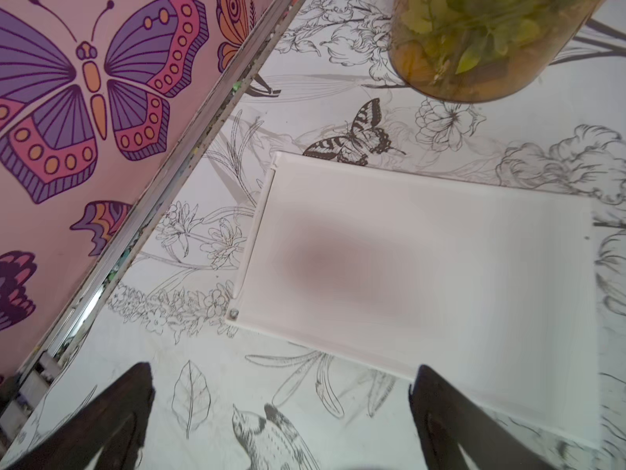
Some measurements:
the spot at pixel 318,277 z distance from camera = 227 millimetres
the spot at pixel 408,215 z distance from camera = 237 millimetres
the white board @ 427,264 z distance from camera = 224 millimetres
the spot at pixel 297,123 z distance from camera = 274 millimetres
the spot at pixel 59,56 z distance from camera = 189 millimetres
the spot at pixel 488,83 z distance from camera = 251 millimetres
